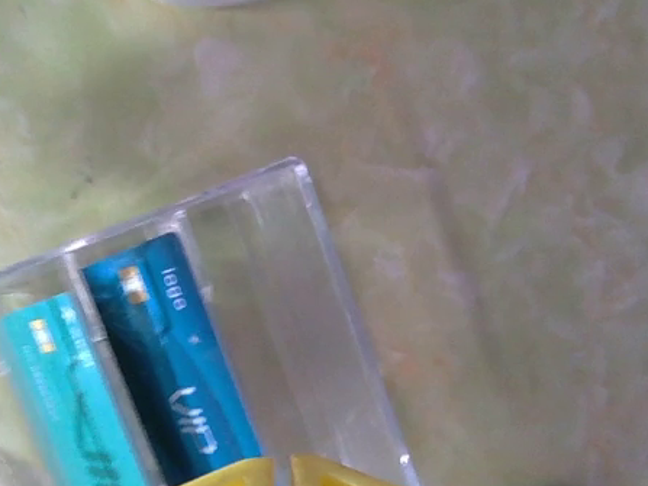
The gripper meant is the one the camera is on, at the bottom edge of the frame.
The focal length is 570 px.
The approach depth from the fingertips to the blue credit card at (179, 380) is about 2.6 inches.
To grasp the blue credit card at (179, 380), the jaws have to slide left.
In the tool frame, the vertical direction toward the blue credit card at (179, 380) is down.
